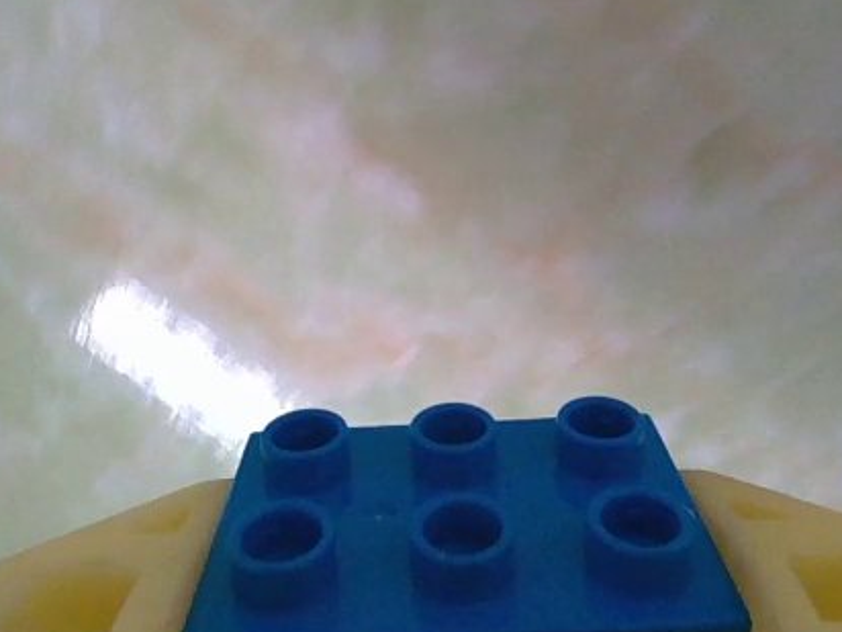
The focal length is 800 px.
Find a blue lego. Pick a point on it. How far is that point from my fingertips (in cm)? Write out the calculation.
Where the fingertips would meet: pixel (460, 517), depth ≈ 9.3 cm
Blue lego: pixel (591, 573), depth ≈ 6.9 cm
Forward = object depth - fingertip depth = 6.9 - 9.3 = -2.4 cm
Right of the fingertips ≈ 1.1 cm
Down from the fingertips ≈ -0.4 cm
Straight-line distance = sqrt(forward^2 + right^2 + down^2) = sqrt((-2.4)^2 + 1.1^2 + (-0.4)^2) = 2.7 cm
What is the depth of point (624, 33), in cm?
17.9
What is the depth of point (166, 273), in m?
0.19
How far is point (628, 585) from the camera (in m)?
0.07
